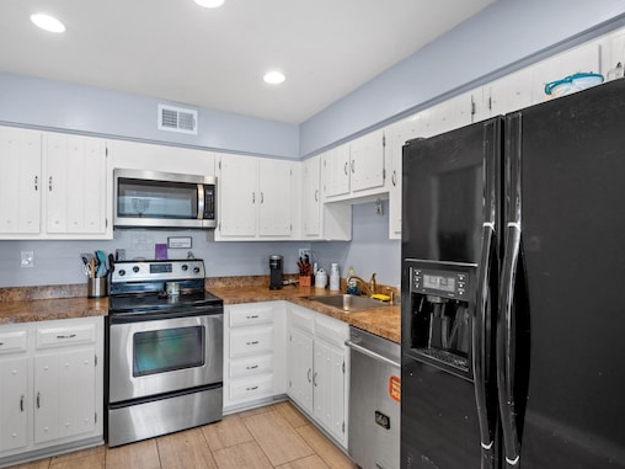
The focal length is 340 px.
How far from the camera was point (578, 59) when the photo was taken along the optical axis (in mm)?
1547

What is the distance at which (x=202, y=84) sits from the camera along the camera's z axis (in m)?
2.61

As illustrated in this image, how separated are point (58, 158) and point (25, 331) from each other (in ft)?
4.21

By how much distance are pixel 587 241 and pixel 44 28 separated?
107 inches

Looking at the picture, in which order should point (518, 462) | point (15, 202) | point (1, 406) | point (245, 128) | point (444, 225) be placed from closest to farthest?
point (518, 462), point (444, 225), point (1, 406), point (15, 202), point (245, 128)

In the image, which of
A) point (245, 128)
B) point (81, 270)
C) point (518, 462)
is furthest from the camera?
point (245, 128)

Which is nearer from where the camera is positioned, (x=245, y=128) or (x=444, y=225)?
(x=444, y=225)

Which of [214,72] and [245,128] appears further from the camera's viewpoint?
[245,128]

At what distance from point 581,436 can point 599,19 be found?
154 cm

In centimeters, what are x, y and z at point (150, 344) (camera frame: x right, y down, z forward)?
(-117, 79, 233)

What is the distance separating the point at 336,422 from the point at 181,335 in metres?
1.27

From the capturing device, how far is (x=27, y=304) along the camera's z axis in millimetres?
2331

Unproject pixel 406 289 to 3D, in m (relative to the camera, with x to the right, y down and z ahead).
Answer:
(0.39, 0.24, 1.47)

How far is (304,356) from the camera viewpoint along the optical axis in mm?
2644

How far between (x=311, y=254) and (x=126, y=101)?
2.33 metres

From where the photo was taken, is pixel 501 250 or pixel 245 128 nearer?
pixel 501 250

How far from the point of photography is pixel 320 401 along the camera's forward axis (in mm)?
2429

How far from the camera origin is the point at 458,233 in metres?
1.27

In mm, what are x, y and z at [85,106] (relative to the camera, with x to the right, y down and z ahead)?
(-1794, -1005, 2560)

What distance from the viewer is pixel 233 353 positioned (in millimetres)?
2704

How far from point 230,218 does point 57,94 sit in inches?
64.4

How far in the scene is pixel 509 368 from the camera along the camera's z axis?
1.05 meters

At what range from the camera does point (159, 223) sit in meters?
2.72
